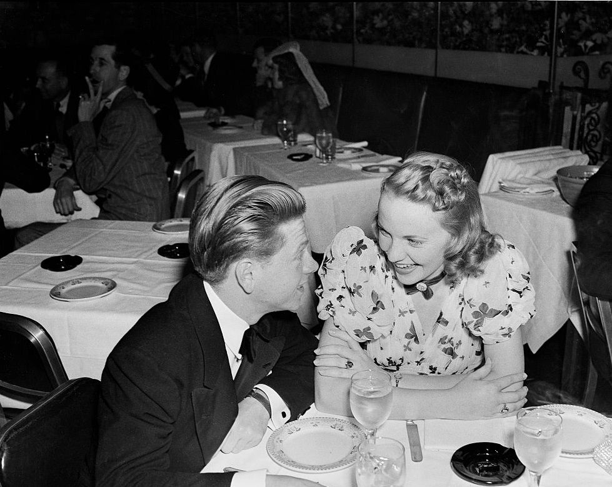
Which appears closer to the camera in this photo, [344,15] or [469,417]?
[469,417]

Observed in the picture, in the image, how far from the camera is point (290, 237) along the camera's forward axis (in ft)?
4.74

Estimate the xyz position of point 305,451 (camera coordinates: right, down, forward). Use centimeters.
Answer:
(0, 41, 133)

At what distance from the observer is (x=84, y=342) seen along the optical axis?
7.04 feet

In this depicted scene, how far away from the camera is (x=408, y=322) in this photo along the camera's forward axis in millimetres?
1837

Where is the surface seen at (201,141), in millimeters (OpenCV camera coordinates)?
(-825, -805, 5277)

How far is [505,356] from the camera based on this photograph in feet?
5.51

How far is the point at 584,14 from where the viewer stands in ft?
16.2

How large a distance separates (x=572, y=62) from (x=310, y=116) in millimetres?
2046

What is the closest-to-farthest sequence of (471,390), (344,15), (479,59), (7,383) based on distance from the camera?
(471,390) < (7,383) < (479,59) < (344,15)

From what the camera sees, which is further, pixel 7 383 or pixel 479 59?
pixel 479 59

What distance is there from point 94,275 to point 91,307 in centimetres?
30

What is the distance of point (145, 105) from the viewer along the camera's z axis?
3781 mm

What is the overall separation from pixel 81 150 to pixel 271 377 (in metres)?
2.55

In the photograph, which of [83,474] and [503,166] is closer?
[83,474]

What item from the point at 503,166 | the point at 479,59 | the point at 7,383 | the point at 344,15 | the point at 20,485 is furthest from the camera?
the point at 344,15

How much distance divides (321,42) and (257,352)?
6.67 m

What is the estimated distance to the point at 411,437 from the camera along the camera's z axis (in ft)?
4.43

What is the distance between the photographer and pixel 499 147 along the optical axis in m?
5.24

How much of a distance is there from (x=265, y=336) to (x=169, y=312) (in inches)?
12.0

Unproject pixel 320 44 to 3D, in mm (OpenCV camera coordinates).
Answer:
(167, -2306, 7746)

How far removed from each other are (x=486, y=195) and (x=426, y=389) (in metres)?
1.97

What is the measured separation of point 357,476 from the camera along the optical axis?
1.10 metres
